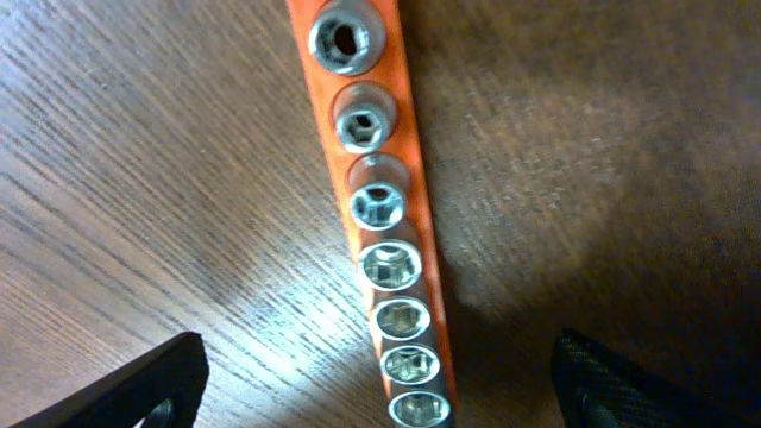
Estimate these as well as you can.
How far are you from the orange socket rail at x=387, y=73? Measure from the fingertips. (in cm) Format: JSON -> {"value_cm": 6.5}
